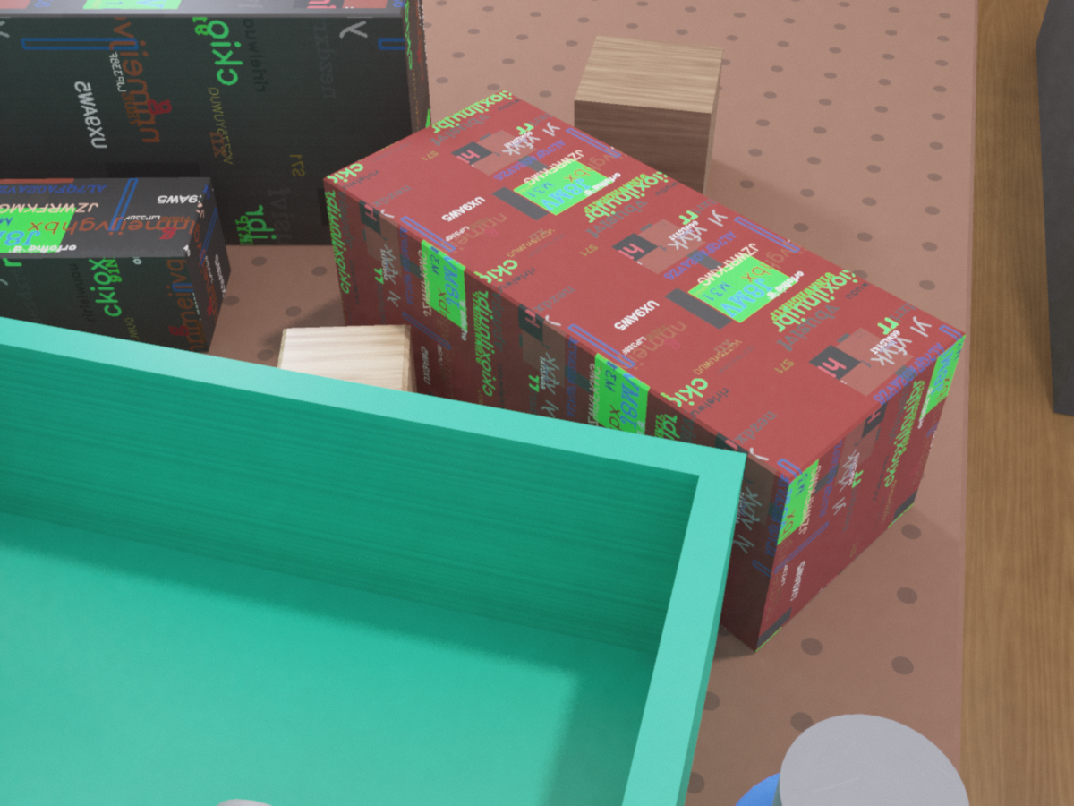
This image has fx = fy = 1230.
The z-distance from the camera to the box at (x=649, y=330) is 32 cm.
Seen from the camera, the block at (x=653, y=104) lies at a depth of 44 cm.
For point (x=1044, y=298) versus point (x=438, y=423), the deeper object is point (x=1044, y=298).
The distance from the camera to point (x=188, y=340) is 42 cm.
